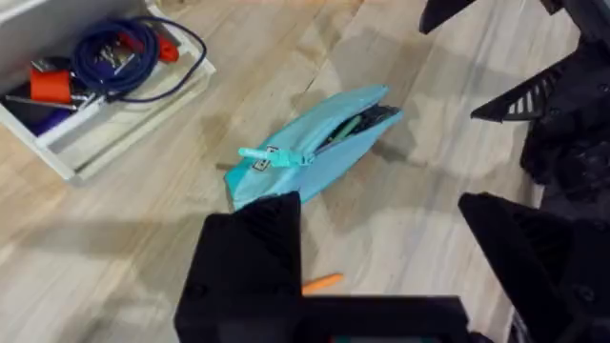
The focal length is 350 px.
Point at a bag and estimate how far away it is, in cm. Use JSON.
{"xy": [312, 151], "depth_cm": 34.1}
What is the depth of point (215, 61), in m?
0.427
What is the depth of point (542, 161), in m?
0.588
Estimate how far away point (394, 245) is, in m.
0.468
